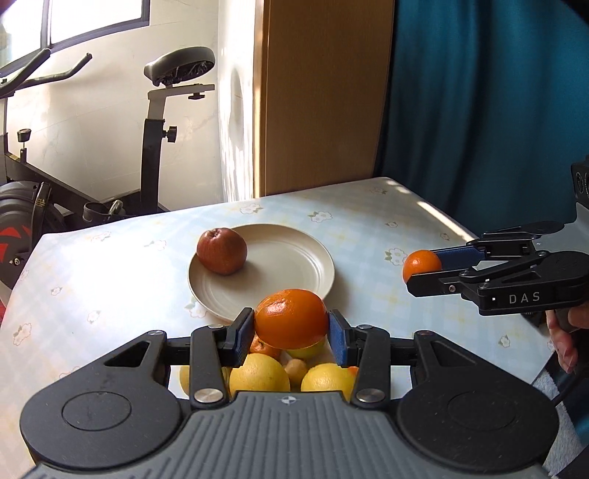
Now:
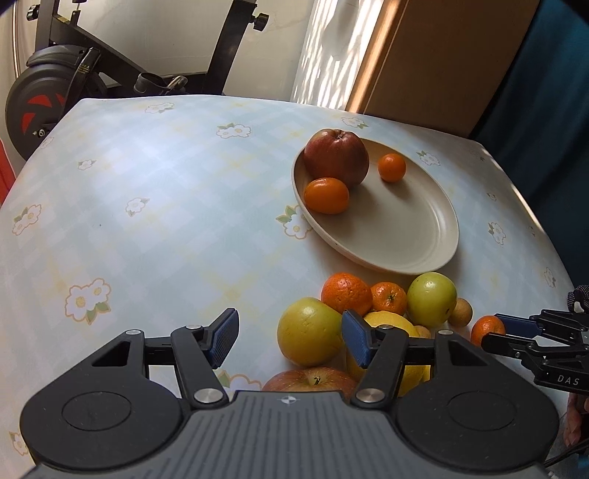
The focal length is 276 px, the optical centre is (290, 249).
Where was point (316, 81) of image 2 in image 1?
[234, 172]
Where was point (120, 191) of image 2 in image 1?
[82, 307]
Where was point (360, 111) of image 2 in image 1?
[262, 194]
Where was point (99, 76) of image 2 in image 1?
[55, 206]
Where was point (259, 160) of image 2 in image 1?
[172, 266]
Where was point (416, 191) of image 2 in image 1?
[297, 252]
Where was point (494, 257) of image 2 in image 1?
[391, 279]
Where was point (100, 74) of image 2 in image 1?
[55, 205]
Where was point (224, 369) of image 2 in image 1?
hidden
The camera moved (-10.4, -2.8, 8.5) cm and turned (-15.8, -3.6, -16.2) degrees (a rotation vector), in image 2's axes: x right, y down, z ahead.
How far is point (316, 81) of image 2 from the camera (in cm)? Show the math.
Same point in image 1: (234, 172)
Lens distortion: too large to triangulate
Depth by eye ≈ 71.6 cm
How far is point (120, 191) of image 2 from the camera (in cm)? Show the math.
Same point in image 1: (82, 307)
Lens distortion: too large to triangulate
Depth by eye ≈ 24.1 cm
